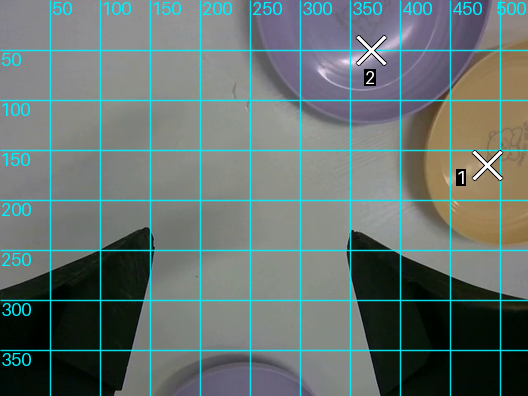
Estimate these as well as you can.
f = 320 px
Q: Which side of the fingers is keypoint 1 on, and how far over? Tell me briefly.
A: 23.3 centimetres to the right, approximately.
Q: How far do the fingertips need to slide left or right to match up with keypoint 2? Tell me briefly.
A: About 10.3 centimetres to the right, I think.
